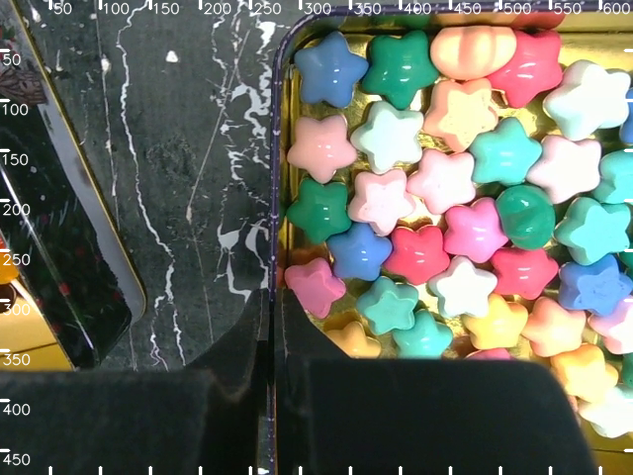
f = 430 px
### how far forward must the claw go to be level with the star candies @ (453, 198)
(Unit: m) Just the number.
0.024

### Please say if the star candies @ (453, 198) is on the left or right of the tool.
right

